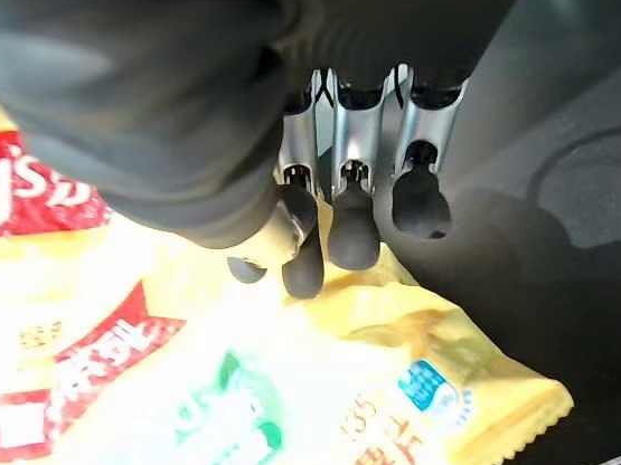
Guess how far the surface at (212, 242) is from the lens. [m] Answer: 0.078 m
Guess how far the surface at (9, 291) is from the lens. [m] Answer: 0.147 m
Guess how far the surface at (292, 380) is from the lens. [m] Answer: 0.128 m
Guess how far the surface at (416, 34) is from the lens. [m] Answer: 0.071 m
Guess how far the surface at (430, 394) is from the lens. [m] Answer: 0.119 m
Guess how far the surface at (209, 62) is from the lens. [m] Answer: 0.048 m
